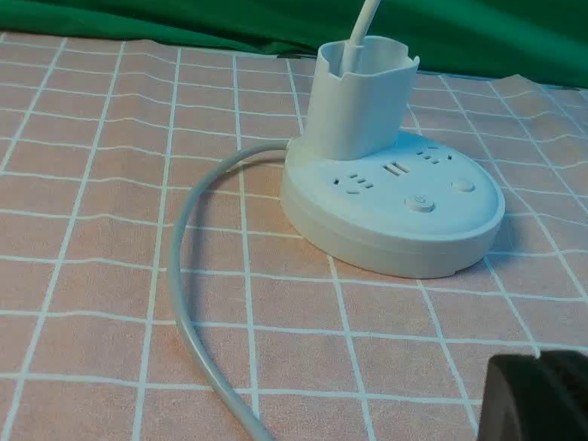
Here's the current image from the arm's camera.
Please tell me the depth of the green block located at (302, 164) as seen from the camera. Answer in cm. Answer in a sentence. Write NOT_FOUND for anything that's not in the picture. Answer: NOT_FOUND
Depth of the lamp located at (399, 210) from the viewer, in cm? Tell me briefly. Write NOT_FOUND for anything that's not in the picture. Answer: Somewhere near 37.9cm.
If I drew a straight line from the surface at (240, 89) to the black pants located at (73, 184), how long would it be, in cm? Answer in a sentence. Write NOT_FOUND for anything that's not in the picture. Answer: NOT_FOUND
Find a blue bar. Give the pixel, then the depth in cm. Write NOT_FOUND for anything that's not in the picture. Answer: NOT_FOUND
